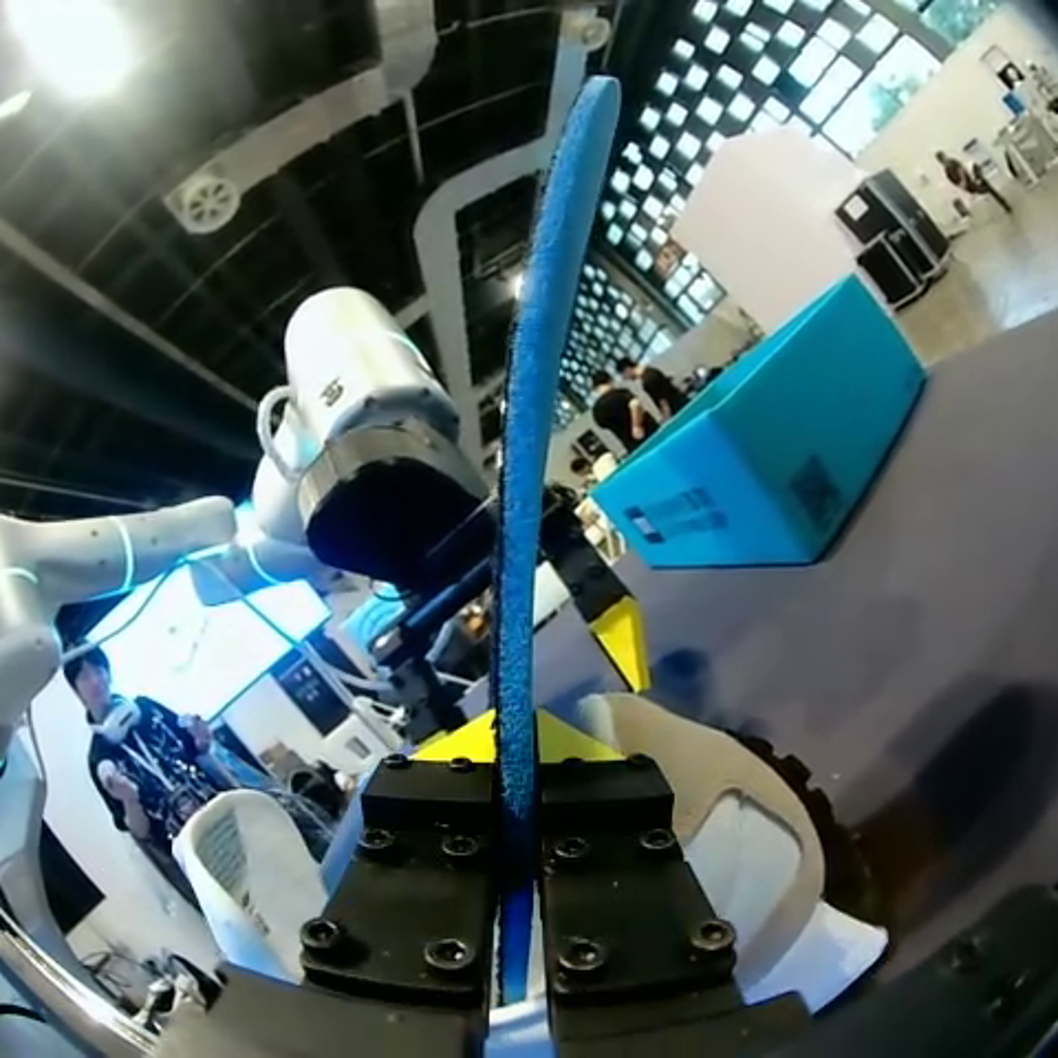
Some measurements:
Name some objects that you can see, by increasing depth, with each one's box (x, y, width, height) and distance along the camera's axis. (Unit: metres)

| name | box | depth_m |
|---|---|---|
| teal box | [591, 276, 335, 293] | 0.300 |
| large display screen | [88, 566, 240, 153] | 1.482 |

